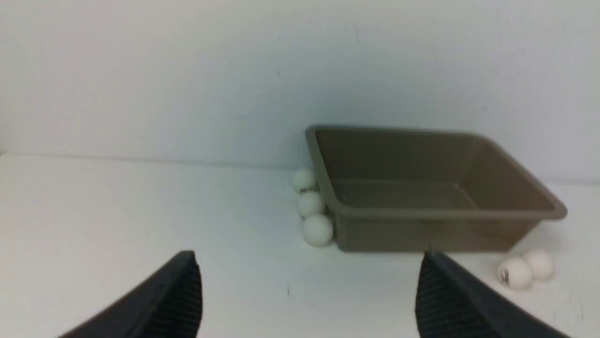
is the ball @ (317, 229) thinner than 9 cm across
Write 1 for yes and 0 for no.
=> 1
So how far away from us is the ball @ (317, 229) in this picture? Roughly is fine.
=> Looks like 0.52 m.
